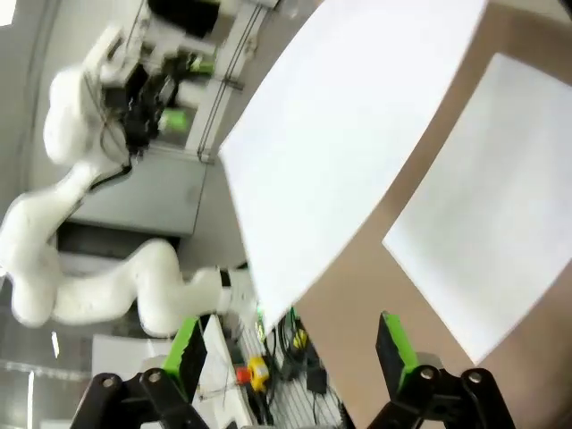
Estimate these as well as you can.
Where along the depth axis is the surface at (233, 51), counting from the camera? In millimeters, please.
3862 millimeters or so.

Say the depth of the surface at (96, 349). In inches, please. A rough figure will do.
Roughly 42 inches from the viewpoint.

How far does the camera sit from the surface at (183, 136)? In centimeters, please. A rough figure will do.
The surface at (183, 136) sits about 450 centimeters away.

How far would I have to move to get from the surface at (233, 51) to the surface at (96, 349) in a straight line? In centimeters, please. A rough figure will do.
Around 397 centimeters, point to point.

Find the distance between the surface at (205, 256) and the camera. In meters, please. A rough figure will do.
4.25 meters from the camera.

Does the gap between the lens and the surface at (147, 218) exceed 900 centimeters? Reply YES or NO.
NO.

